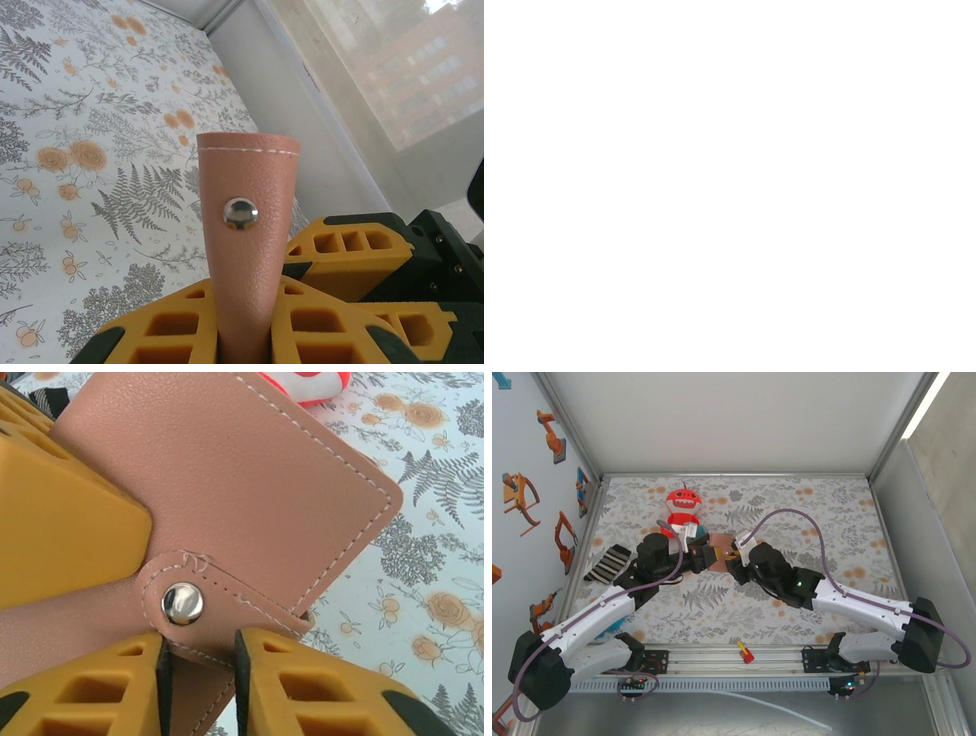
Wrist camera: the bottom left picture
Figure out if the end effector must move up or down in its own image frame to point at the plain metal snap @ column 184, row 604.
up
Before approaching the card holder @ column 220, row 459, how far must I move horizontally and vertically to be lined up, in centimetres?
right: 0.4 / up: 4.4
What is the lateral distance, with direction, from the gripper tips to the plain metal snap @ column 184, row 604, in centimetres?
left: 0.5
